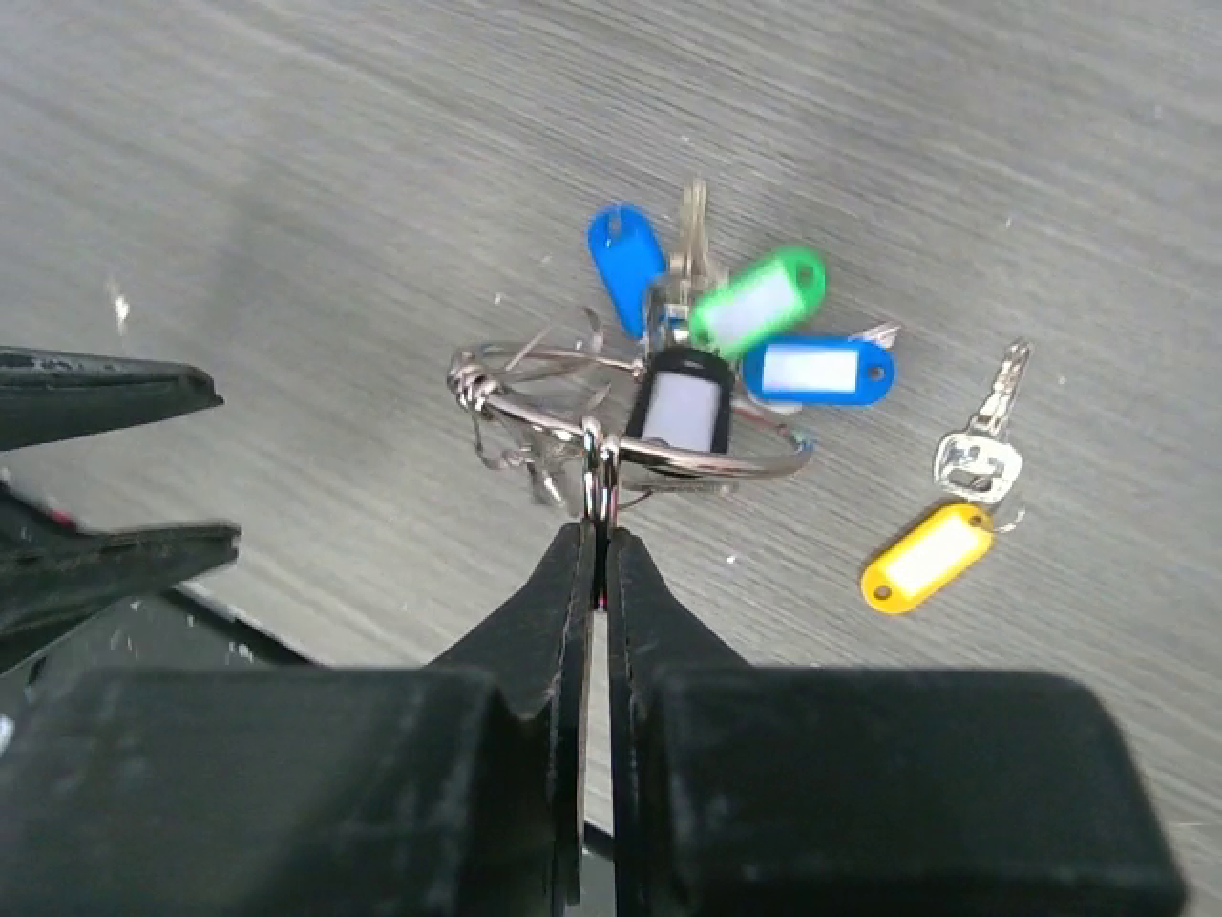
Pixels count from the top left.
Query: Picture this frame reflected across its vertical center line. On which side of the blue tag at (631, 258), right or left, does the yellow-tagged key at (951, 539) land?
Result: left
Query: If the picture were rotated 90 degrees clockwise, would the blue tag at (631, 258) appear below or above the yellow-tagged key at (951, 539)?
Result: above
